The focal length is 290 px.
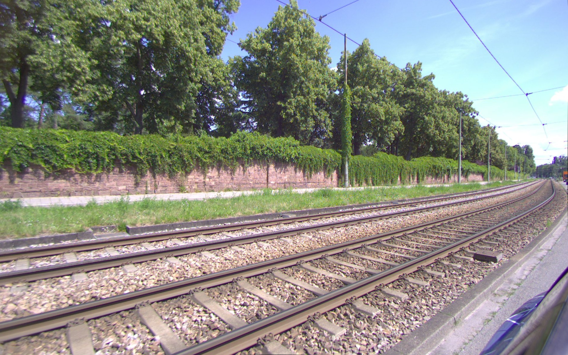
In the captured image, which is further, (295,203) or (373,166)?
(373,166)

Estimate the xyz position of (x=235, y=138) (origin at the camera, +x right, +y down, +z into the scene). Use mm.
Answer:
(-2691, -2095, 17713)

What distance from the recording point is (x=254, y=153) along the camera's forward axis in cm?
1855

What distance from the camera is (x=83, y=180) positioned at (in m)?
13.0

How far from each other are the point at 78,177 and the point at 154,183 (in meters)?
3.23

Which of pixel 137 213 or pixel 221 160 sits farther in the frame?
pixel 221 160

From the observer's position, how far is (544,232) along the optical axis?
7.17 meters

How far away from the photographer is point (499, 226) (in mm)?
8195

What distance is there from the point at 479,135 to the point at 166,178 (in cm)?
5832

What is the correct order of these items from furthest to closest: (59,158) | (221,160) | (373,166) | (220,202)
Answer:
1. (373,166)
2. (221,160)
3. (59,158)
4. (220,202)

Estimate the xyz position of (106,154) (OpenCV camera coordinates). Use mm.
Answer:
(-7913, -867, 13358)

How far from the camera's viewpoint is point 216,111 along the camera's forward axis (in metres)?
27.7

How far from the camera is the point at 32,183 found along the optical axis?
11.9 m

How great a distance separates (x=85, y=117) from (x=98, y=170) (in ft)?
137

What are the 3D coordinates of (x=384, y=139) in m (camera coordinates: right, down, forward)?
(12.02, -3.90, 34.01)

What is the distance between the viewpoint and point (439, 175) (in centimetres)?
3749

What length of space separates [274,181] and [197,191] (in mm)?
5542

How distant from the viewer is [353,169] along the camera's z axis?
25.6 meters

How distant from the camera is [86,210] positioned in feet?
26.6

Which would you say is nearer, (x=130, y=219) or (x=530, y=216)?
(x=130, y=219)

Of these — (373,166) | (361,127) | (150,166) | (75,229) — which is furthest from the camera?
(361,127)

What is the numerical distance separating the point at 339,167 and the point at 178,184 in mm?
13503

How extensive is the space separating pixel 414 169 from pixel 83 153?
1220 inches
